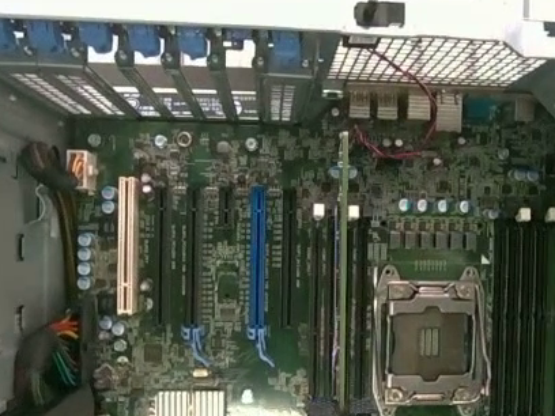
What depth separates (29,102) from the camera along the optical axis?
302mm

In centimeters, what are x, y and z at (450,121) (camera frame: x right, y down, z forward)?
(10.7, -5.3, 32.9)

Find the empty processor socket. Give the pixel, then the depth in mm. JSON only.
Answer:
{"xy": [433, 343], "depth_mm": 348}

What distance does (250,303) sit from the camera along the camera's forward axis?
34.3 centimetres

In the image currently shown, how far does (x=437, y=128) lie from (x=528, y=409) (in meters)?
0.20

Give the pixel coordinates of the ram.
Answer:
[344,256]

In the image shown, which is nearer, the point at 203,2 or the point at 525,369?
the point at 203,2

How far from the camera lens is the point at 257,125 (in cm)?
35.8

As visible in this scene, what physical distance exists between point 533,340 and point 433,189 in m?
0.12

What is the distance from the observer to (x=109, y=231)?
350 mm

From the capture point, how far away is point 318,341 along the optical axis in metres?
0.35

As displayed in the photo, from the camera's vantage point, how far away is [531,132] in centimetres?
36.0

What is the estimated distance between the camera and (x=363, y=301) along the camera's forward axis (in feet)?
1.15

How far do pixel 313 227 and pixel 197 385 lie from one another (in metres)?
0.13

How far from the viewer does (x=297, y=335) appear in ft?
1.15

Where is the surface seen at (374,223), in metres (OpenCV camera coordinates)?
(0.065, 0.011, 0.354)

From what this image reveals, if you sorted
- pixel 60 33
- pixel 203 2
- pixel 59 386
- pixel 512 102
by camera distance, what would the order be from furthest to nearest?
pixel 512 102 > pixel 59 386 > pixel 60 33 > pixel 203 2

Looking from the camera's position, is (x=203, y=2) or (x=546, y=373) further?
(x=546, y=373)

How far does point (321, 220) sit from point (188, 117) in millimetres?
107
